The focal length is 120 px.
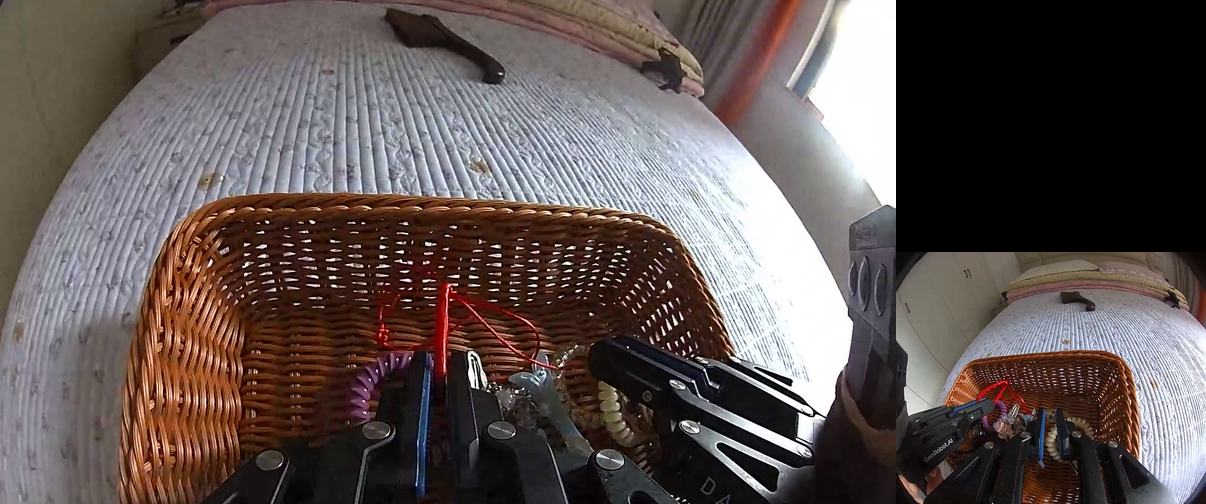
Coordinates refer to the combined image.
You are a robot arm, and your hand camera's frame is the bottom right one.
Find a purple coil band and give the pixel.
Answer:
[1002,408]

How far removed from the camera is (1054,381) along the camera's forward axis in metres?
0.169

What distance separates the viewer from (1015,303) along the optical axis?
2.246 feet

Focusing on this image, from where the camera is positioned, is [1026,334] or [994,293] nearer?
[1026,334]

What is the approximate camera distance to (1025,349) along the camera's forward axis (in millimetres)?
283

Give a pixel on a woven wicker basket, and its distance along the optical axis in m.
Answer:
(1128, 391), 0.096 m

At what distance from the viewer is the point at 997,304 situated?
1338 millimetres

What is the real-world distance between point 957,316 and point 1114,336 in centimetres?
134.7

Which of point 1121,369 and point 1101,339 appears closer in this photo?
point 1121,369

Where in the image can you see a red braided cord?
(992,386)

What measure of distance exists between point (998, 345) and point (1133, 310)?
1.730 ft

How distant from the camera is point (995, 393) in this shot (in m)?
0.209

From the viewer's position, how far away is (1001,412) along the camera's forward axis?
0.159 metres

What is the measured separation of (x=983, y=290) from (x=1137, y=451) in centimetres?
181.7

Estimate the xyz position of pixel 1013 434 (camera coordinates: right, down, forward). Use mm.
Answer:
(-47, 68, 134)

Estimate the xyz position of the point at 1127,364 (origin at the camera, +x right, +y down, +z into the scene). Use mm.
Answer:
(148, -31, 193)

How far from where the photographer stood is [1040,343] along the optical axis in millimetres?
284

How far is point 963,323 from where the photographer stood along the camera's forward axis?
2.917 feet

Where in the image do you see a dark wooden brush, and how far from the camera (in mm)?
(1077, 299), 434 mm

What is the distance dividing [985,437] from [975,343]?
0.420 metres

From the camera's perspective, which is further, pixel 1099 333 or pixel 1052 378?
pixel 1099 333

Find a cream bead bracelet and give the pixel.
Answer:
[1051, 441]
